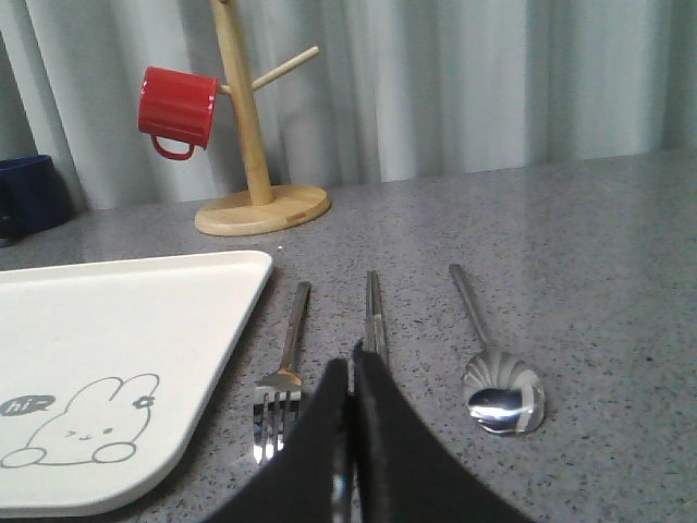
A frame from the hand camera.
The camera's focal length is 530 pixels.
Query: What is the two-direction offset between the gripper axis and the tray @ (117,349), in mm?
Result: left 153 millimeters, down 113 millimeters
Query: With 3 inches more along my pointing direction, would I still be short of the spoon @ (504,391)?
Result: yes
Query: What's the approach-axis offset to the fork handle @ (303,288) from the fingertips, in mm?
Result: around 267 millimeters
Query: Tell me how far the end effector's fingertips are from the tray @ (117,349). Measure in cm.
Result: around 28.1 centimeters
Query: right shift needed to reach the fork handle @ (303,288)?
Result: no
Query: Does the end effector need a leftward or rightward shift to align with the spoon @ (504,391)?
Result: right
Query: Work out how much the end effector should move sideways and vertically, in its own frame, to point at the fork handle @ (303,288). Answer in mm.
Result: left 36 millimeters, down 97 millimeters
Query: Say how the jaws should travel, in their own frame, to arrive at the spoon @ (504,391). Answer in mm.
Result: right 71 millimeters, down 80 millimeters, forward 115 millimeters
